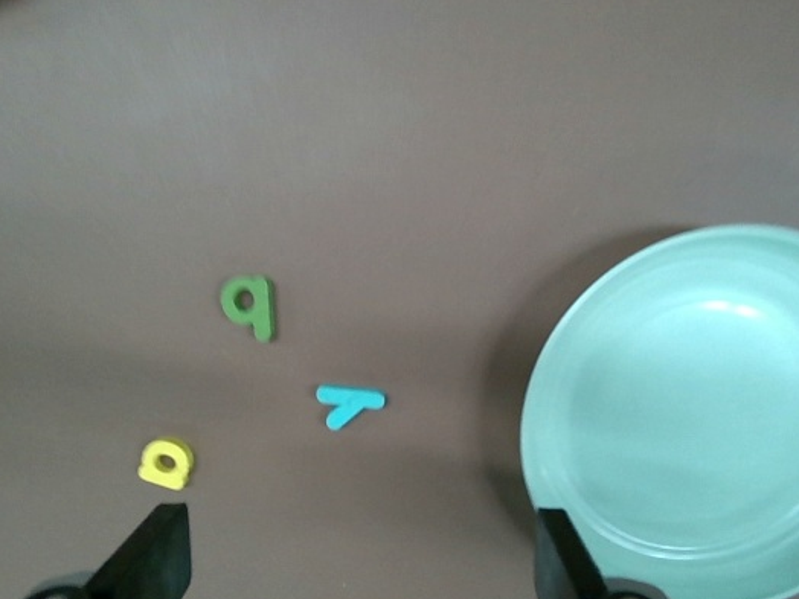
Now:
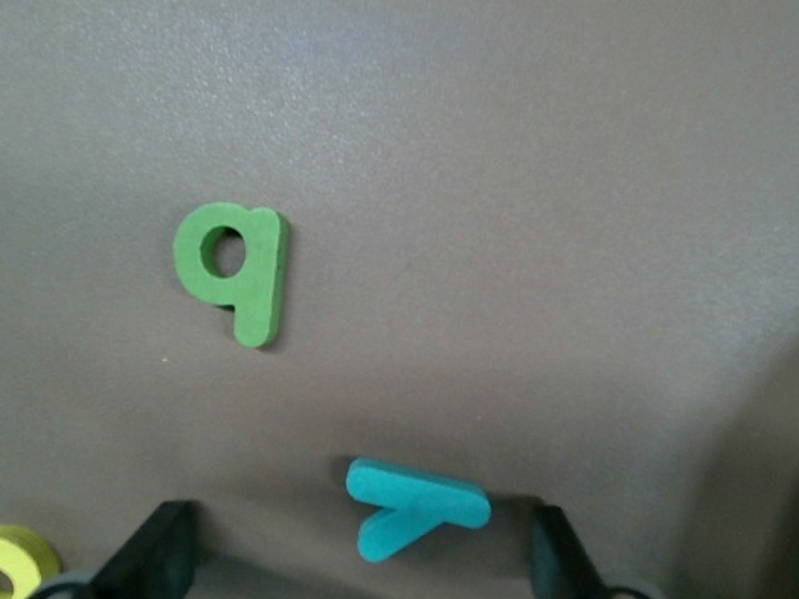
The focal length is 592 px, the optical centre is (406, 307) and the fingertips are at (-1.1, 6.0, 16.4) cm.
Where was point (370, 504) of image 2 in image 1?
[329, 404]
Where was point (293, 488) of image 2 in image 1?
[292, 402]
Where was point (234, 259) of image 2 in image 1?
[249, 302]
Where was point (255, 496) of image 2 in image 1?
[276, 408]
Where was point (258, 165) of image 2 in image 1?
[253, 256]
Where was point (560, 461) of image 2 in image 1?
[415, 372]
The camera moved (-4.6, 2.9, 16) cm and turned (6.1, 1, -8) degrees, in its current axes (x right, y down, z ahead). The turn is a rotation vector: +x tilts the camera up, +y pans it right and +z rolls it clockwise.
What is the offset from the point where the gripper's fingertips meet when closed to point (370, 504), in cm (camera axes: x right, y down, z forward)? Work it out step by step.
In image 1: (329, 404)
Lens distortion: small
With the camera's turn undone = (329, 404) rotated by (-6.1, -1, 8) degrees = (299, 457)
Disparity in x = 299 - 370 = -71 px
Pixels from centre = 299 - 406 = -107 px
Depth = (focal length * move right - pixels from centre * move ahead) / disparity = (592 * (-4.6) - (-107) * 16) / (-71) = (-2723.2 - (-1712)) / (-71) = -1011.2 / (-71) = 14.2 cm
Right of the camera = (x - centre x) * depth / focal length = (370 - 406) * 14.2 / 592 = -0.9 cm
Down from the camera = (y - centre y) * depth / focal length = (504 - 307) * 14.2 / 592 = 4.7 cm
From the fingertips = (right, down, depth) - fingertips = (-0.9, 4.7, 14.2) - (-1.1, 6.0, 16.4) = (0.2, -1.3, -2.2) cm
Would closing now pinch that exact spot? maybe
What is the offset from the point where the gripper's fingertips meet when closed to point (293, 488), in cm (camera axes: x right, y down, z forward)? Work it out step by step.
In image 1: (292, 402)
Lens distortion: small
With the camera's turn undone = (292, 402) rotated by (-6.1, -1, 8) degrees = (262, 450)
Disparity in y = 450 - 488 = -38 px
Pixels from centre = 450 - 307 = 143 px
Depth = (focal length * move down - pixels from centre * move ahead) / disparity = (592 * 2.9 - 143 * 16) / (-38) = (1716.8 - 2288) / (-38) = -571.2 / (-38) = 15.0 cm
Right of the camera = (x - centre x) * depth / focal length = (293 - 406) * 15.0 / 592 = -2.9 cm
Down from the camera = (y - centre y) * depth / focal length = (488 - 307) * 15.0 / 592 = 4.6 cm
From the fingertips = (right, down, depth) - fingertips = (-2.9, 4.6, 15.0) - (-1.1, 6.0, 16.4) = (-1.8, -1.4, -1.4) cm
Would closing now pinch that exact spot? maybe
